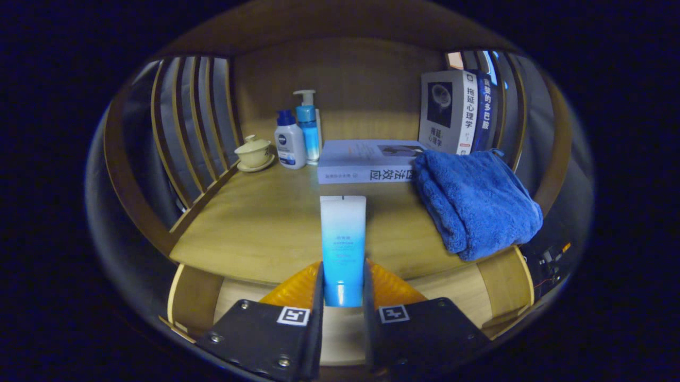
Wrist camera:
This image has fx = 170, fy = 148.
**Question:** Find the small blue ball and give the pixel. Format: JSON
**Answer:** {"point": null}

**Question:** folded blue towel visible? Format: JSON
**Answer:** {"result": true}

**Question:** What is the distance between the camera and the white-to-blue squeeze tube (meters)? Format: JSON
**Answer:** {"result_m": 0.129}

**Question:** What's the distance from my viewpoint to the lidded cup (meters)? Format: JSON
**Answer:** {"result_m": 0.312}

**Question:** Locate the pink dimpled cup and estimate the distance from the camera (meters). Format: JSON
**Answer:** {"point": null, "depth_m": null}

